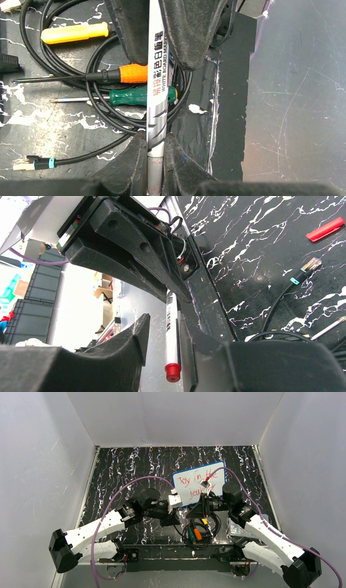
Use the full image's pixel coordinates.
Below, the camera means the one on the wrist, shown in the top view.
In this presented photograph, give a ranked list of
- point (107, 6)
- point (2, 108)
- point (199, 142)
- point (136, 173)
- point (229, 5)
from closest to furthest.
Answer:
point (136, 173), point (107, 6), point (2, 108), point (199, 142), point (229, 5)

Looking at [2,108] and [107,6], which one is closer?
[107,6]

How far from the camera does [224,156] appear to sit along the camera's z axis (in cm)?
35.2

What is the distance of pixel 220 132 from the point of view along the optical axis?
360 millimetres

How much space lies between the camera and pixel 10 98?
11.05 inches

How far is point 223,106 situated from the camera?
0.370 m

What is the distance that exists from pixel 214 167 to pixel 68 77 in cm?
23.0

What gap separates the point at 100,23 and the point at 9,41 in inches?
4.59

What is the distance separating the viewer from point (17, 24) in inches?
11.92

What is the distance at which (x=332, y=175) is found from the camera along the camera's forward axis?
1.344 feet

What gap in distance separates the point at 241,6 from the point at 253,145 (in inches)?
9.26

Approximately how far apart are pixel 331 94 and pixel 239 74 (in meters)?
0.191

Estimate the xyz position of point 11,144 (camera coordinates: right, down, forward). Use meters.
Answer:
(-0.191, 0.055, 0.270)

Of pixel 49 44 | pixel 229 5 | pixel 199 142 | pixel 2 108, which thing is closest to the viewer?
pixel 2 108

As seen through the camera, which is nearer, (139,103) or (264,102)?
(139,103)

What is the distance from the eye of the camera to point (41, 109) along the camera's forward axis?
289 millimetres

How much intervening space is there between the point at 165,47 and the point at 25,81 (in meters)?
0.236

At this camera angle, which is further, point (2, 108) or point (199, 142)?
point (199, 142)

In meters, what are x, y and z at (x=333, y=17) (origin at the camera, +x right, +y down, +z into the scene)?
(0.317, -0.160, 0.496)

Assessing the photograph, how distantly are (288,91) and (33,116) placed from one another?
0.389 m

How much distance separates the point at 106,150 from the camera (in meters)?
0.301

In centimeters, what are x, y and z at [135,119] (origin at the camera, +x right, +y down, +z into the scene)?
(-4.8, 2.8, 31.3)

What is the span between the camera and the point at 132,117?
1.058 ft
